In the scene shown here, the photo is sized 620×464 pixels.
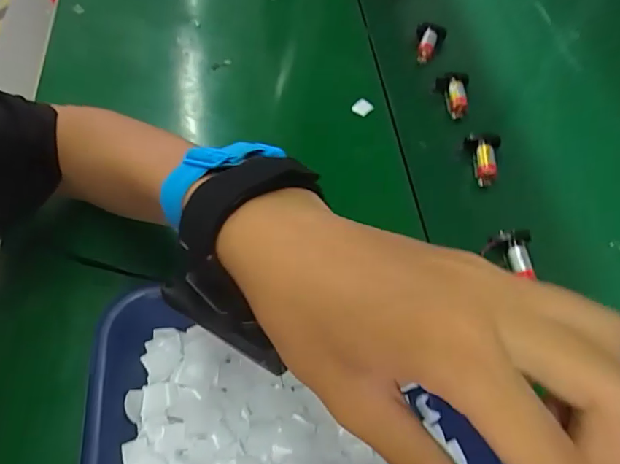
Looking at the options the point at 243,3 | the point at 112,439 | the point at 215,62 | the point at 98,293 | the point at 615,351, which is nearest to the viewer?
the point at 615,351

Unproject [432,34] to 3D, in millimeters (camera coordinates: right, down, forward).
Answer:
(136, -221, 523)

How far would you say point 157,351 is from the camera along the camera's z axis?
31.6 cm

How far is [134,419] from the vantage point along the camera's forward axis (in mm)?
288

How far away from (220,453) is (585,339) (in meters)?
0.23

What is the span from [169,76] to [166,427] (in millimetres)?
336

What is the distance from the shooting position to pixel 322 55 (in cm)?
54.7

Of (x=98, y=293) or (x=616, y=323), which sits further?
(x=98, y=293)

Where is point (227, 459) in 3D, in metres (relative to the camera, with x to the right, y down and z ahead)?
(-0.050, 0.140, 0.286)

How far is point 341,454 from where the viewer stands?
298 mm

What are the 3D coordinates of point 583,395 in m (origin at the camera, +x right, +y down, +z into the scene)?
(0.081, 0.048, 0.141)

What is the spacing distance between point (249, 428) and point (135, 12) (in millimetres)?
450

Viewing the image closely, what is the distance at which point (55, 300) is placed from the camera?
33.8cm

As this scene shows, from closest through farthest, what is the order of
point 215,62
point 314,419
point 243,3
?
1. point 314,419
2. point 215,62
3. point 243,3

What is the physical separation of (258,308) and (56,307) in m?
0.24

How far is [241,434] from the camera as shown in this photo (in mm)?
296

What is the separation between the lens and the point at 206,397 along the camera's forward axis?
1.004ft

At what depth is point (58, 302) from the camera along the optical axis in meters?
0.34

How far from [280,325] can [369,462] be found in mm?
177

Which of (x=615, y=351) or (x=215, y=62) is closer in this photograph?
(x=615, y=351)

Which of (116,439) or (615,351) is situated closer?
(615,351)

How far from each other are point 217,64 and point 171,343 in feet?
0.96

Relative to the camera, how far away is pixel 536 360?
5.58 inches
